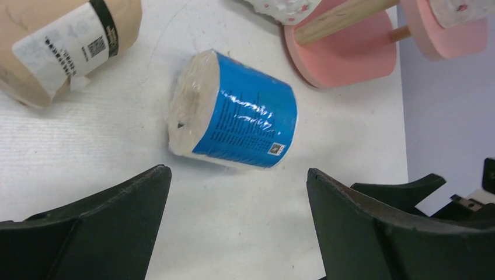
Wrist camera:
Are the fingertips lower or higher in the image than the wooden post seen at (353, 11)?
Lower.
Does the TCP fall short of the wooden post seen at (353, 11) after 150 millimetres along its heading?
Yes.
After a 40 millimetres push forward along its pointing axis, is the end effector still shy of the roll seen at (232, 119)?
Yes.
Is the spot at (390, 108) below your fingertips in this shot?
No.
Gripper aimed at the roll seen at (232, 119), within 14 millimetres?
No.
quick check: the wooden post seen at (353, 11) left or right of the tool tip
Right.
